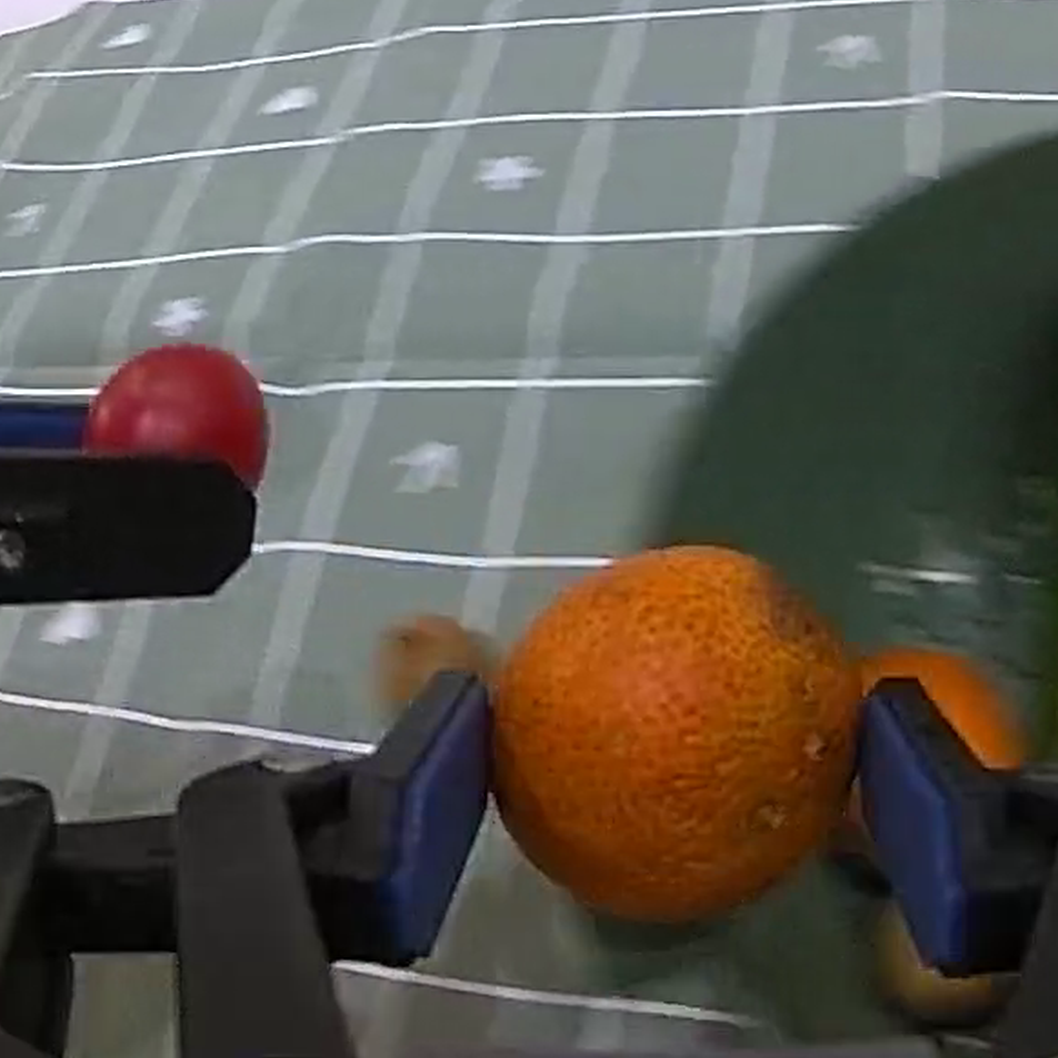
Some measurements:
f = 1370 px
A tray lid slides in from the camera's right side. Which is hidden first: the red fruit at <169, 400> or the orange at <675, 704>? the orange
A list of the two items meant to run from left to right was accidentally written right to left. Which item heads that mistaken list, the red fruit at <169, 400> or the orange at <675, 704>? the orange
